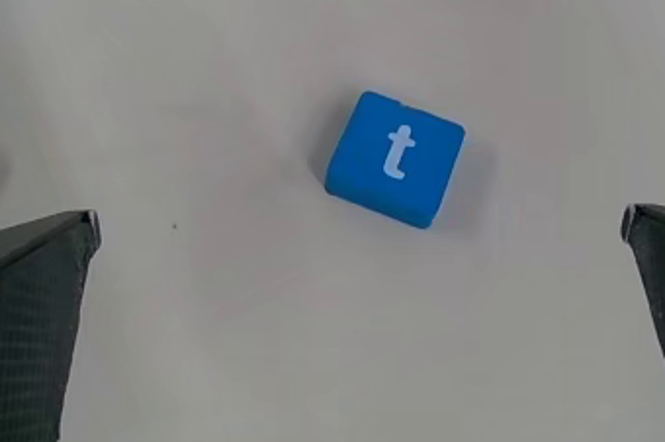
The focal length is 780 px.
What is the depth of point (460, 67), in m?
0.246
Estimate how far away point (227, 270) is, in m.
0.203
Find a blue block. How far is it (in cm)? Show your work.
Location: (392, 163)
Edges: (341, 139), (449, 179)
Apparent span = sqrt((449 - 341)**2 + (179 - 139)**2) = 115 px
Actual span ~ 3.2 cm
Depth = focal length * actual span / apparent span = 780 * 3.2 / 115 = 21.7 cm
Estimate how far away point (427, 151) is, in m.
0.215
